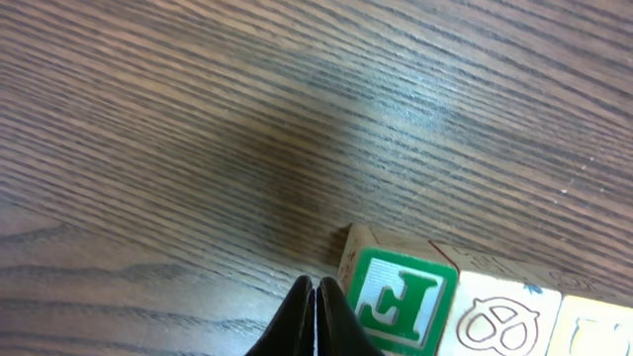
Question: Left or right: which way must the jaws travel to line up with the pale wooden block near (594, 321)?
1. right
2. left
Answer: 1

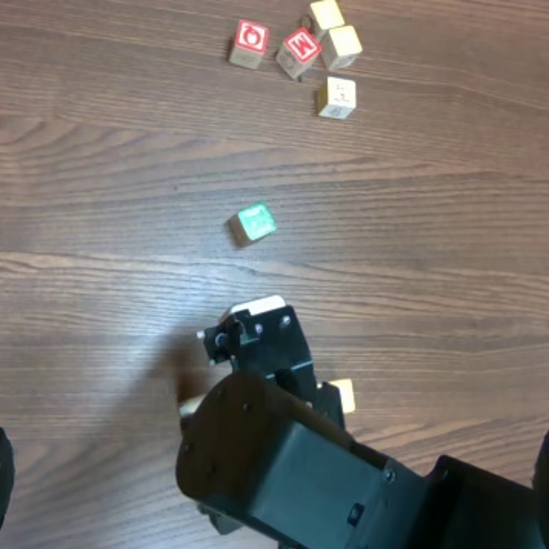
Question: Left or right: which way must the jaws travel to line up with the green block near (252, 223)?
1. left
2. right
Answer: 1

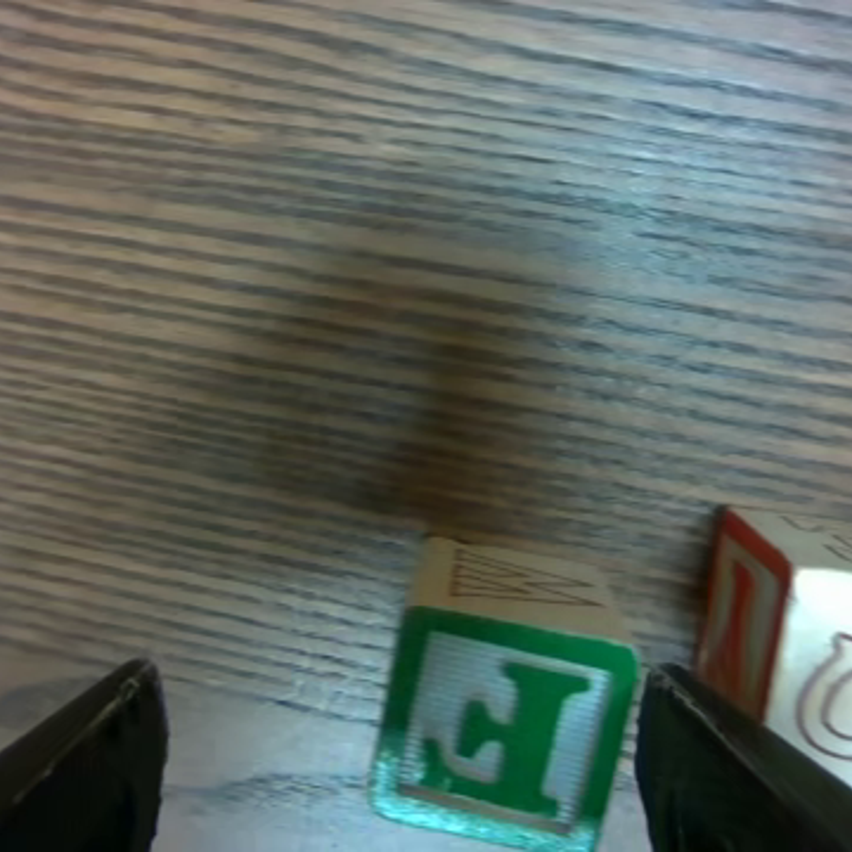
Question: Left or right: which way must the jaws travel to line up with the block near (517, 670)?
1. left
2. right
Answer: 2

